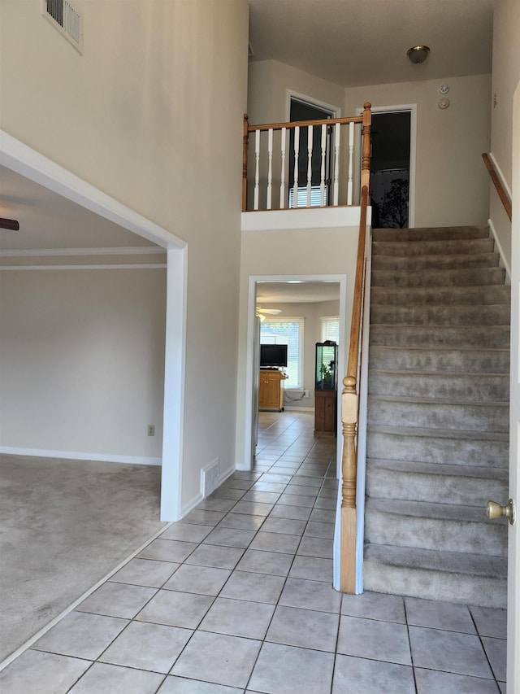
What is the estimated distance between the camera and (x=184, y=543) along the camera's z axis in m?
3.12

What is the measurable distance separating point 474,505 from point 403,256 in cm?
302

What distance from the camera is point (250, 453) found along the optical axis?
5.02 m

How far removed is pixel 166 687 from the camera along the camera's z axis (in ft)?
5.91

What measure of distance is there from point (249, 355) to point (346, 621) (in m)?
3.01

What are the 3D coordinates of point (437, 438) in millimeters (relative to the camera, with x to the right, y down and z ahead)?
(1186, 608, 3146)

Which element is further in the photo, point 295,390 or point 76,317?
point 295,390

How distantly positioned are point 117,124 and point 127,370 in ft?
10.4

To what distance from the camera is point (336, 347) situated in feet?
26.2

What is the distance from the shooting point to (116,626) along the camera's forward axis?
2.17 metres

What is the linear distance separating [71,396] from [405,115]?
20.0ft

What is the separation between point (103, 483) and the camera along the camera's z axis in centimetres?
445

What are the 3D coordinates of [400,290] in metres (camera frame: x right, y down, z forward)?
(1.35, -0.54, 4.52)

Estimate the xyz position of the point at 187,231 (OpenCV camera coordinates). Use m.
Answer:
(-0.55, -0.87, 3.54)

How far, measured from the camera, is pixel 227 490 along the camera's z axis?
428 centimetres

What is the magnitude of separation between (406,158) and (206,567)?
8247mm

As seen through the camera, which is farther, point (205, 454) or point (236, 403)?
point (236, 403)

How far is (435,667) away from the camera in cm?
195

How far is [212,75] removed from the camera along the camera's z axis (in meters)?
4.01

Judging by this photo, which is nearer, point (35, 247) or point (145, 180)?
point (145, 180)

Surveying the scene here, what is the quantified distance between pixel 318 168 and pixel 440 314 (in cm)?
367

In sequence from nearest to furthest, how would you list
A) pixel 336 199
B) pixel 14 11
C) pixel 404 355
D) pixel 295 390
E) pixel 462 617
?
1. pixel 14 11
2. pixel 462 617
3. pixel 404 355
4. pixel 336 199
5. pixel 295 390

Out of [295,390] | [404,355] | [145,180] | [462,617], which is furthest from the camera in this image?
[295,390]
